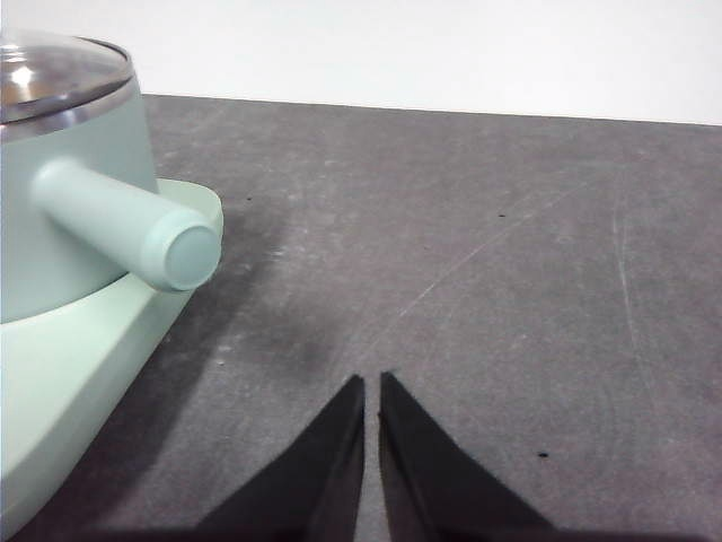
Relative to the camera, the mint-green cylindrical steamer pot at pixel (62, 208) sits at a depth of 20.9 cm.
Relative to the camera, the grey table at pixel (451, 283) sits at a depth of 35.5 cm.
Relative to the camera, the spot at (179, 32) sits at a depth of 66.1 cm.
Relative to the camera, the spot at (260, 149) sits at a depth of 54.8 cm.
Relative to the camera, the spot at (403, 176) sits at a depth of 50.2 cm.
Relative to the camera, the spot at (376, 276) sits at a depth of 36.1 cm.
